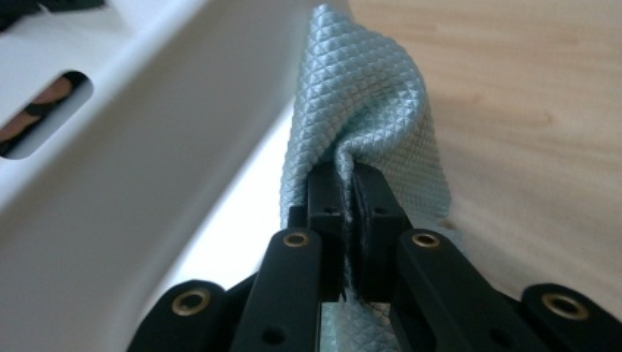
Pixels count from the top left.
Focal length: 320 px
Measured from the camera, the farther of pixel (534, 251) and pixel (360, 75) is pixel (534, 251).
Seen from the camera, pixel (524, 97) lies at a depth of 0.190 m.
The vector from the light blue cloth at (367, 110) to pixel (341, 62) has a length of 0.022 m.
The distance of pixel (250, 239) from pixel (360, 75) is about 0.146 m.
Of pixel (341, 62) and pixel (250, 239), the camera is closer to pixel (341, 62).
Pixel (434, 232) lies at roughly 0.072 m from the camera.
